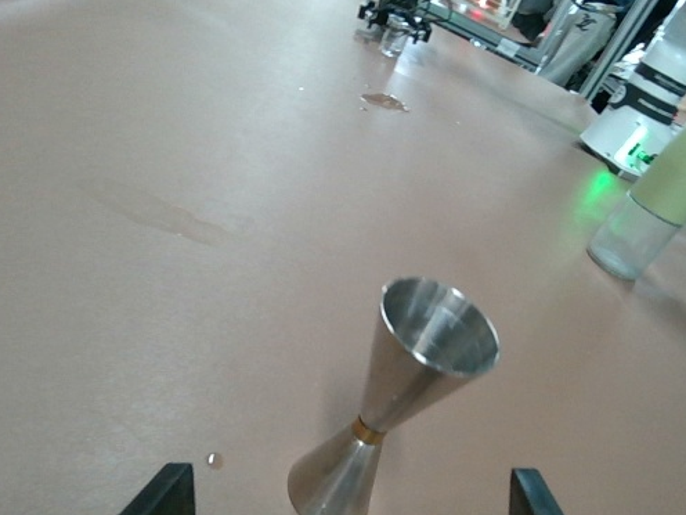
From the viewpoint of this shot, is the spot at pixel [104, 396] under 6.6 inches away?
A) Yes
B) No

B

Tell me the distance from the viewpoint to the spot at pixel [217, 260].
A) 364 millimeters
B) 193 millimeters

A

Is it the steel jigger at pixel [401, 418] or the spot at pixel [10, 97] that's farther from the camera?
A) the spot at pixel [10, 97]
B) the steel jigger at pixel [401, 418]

A

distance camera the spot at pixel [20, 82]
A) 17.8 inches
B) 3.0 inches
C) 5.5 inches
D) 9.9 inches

A

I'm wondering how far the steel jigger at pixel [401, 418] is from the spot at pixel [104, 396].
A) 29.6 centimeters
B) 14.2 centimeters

B

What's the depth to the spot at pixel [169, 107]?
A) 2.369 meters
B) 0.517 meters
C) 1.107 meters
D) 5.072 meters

B

